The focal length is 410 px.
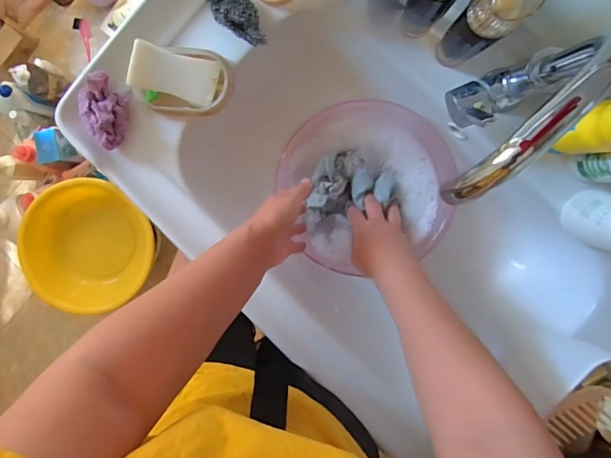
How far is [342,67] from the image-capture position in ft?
1.87

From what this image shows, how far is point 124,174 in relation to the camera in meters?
0.53

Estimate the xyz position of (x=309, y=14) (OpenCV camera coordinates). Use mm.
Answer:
(3, -280, 520)

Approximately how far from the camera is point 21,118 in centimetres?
113.4

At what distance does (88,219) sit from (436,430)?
41.05 inches

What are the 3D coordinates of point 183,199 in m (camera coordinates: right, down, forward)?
(-0.168, -0.041, 0.543)

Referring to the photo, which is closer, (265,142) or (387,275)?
(387,275)

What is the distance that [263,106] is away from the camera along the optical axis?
60.9cm

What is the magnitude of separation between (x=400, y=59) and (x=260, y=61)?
188 mm

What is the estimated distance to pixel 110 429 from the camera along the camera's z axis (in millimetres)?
251

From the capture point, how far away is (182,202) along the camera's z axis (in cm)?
54.1

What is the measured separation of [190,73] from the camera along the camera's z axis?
1.572ft

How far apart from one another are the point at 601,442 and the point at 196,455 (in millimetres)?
468

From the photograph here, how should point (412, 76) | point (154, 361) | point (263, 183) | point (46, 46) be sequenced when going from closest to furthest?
1. point (154, 361)
2. point (412, 76)
3. point (263, 183)
4. point (46, 46)

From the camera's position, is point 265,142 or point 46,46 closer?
point 265,142

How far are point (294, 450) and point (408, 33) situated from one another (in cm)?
46.1

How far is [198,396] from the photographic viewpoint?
1.340 ft

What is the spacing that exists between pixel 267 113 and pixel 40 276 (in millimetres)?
867

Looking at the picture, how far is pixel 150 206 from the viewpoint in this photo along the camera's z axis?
1.736 feet

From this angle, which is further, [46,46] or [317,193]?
[46,46]

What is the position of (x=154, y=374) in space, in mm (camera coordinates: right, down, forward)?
(-114, 108, 300)

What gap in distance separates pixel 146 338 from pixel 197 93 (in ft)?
1.04

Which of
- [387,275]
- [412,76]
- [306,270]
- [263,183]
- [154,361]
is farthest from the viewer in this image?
[263,183]
